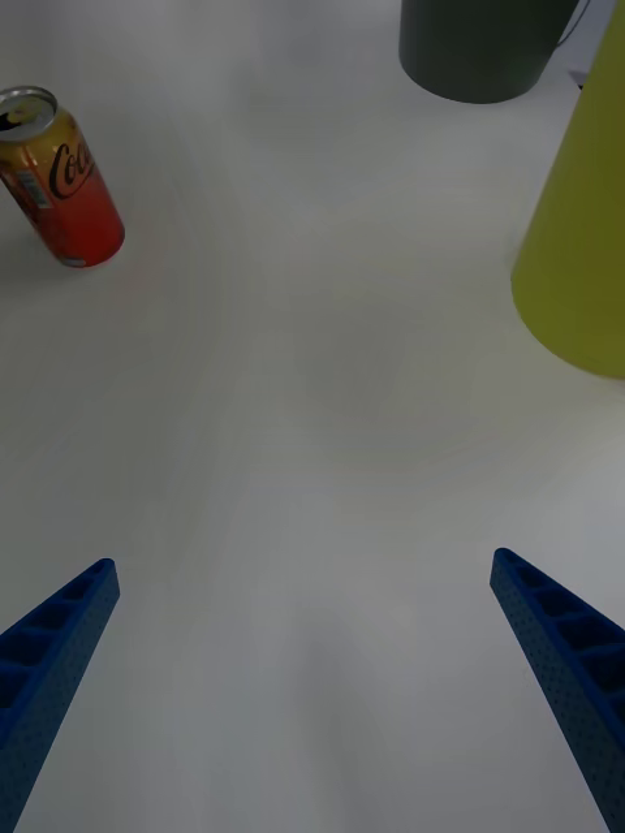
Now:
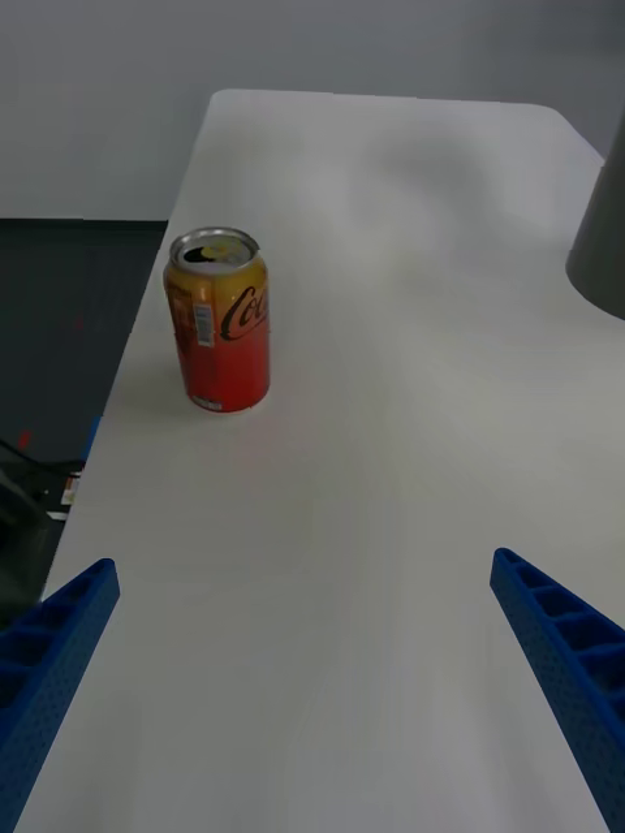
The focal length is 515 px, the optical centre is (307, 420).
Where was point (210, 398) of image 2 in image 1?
[72, 256]
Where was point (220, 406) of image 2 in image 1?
[83, 261]
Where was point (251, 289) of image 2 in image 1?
[65, 147]
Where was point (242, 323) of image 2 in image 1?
[69, 181]
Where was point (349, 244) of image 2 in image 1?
[183, 68]
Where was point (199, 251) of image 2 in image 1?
[6, 118]
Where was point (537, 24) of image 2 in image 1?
out of view
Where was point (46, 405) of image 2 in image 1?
out of view
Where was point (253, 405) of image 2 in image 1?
[112, 255]
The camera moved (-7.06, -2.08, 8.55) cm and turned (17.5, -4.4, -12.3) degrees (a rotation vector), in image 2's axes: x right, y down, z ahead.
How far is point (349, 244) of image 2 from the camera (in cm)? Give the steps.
Same point in image 1: (183, 68)
Lens distortion: too large to triangulate
Depth ≈ 56.5 cm
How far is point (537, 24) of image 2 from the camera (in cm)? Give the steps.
Same point in image 1: out of view, so can't triangulate
Depth ≈ 149.0 cm
